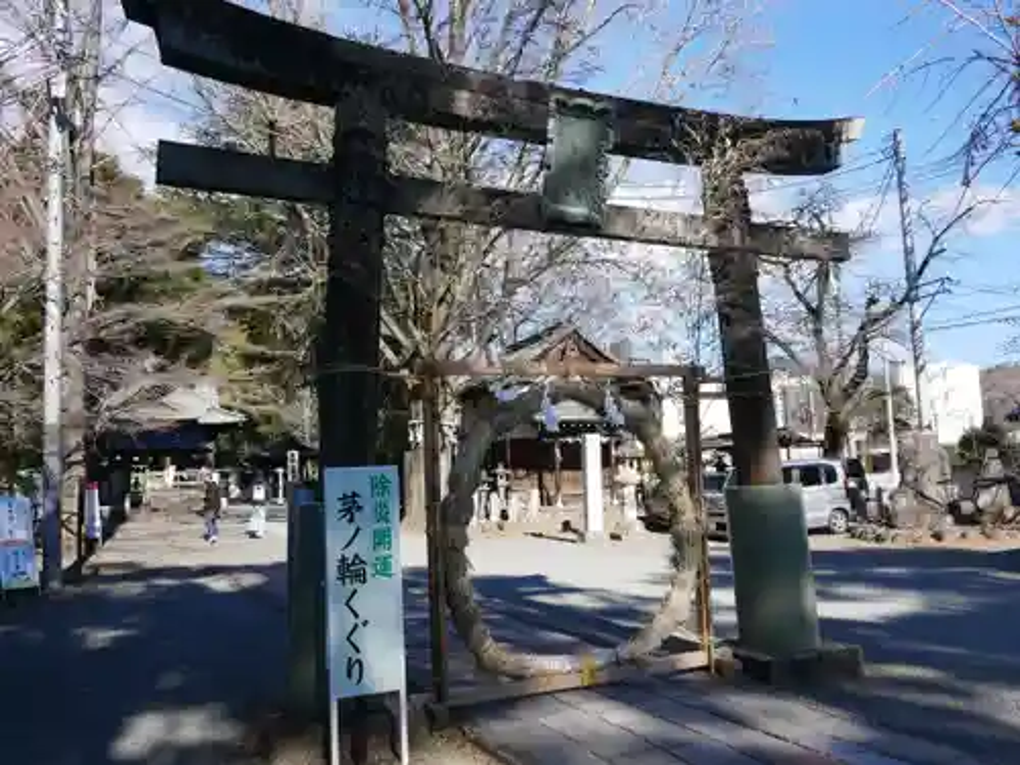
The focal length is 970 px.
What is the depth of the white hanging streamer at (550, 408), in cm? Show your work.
Opposite edges: (547, 382), (552, 433)
Actual size ≈ 34.6 cm
Apparent size = √((552 - 547)² + (433 - 382)²) = 51 px
Distance = focal length · actual size / apparent size = 970 · 34.6 / 51 = 658.1 cm
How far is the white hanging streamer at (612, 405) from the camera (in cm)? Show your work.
Opposite edges: (606, 387), (623, 426)
Actual size ≈ 30.8 cm
Apparent size = √((623 - 606)² + (426 - 387)²) = 43 px
Distance = focal length · actual size / apparent size = 970 · 30.8 / 43 = 694.8 cm
